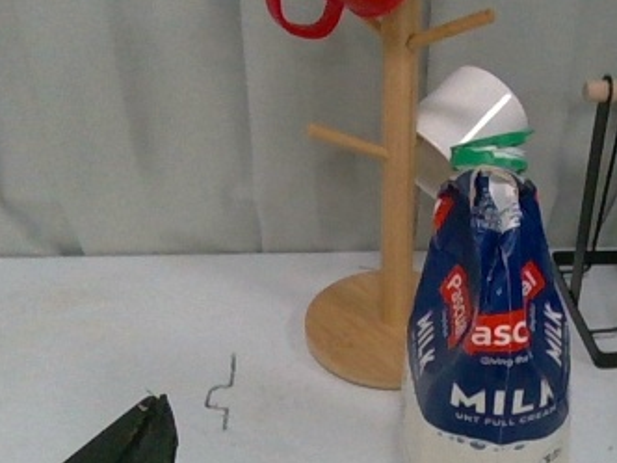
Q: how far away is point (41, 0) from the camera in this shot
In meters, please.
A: 0.494 m
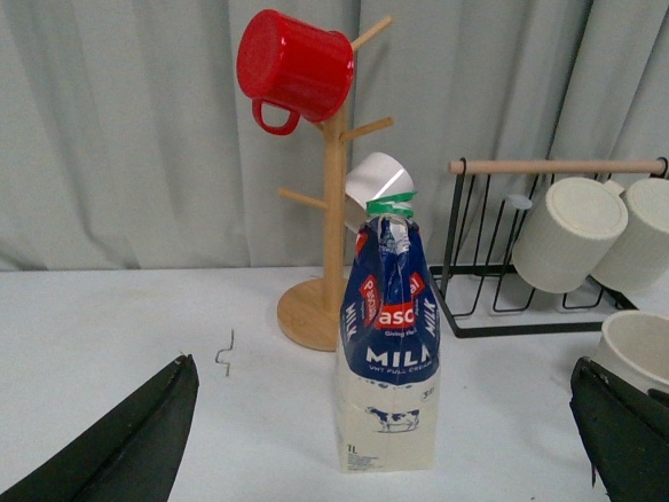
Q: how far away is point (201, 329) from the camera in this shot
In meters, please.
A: 0.509 m
